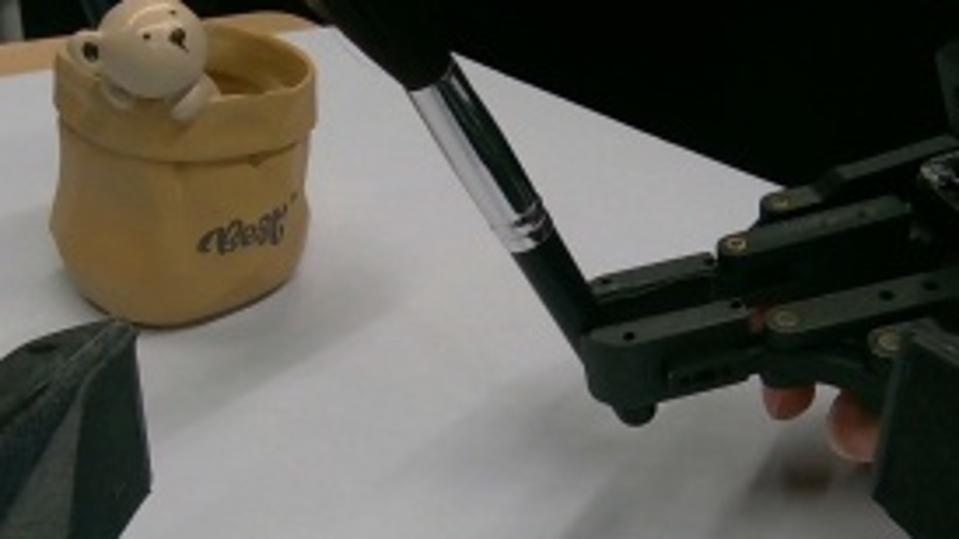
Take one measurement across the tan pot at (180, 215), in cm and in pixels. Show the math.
Physical size ~ 7.3 cm
Opposite edges: (62, 170), (303, 176)
Size in the image = sqrt((303 - 62)**2 + (176 - 170)**2) = 241 px
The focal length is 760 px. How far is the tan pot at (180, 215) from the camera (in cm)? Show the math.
Distance from the camera = focal length * physical size / size in the image = 760 * 7.3 / 241 = 23.0 cm
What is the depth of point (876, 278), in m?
0.20
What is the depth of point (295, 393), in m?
0.24
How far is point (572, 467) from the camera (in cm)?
23.3
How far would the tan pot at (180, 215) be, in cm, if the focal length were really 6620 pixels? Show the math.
Distance from the camera = focal length * physical size / size in the image = 6620 * 7.3 / 241 = 200.5 cm
